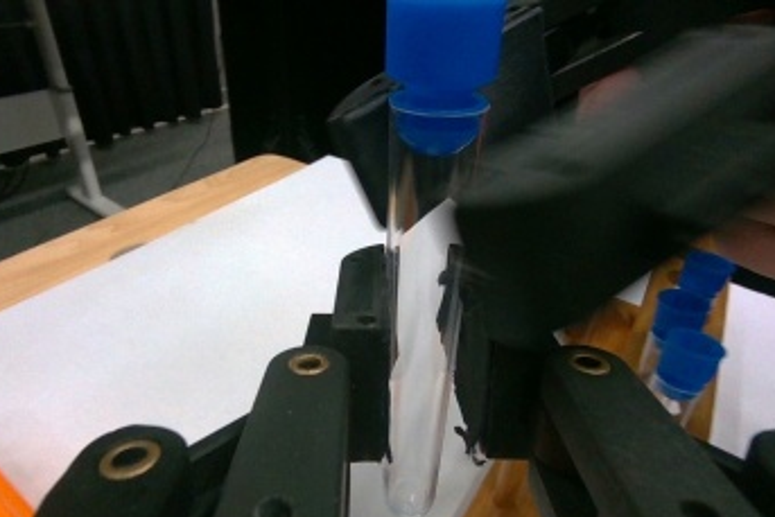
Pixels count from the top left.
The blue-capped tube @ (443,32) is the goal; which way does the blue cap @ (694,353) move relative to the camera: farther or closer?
closer
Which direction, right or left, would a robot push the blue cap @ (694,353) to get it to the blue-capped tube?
left
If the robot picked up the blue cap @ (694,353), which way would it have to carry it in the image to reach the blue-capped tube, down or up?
up
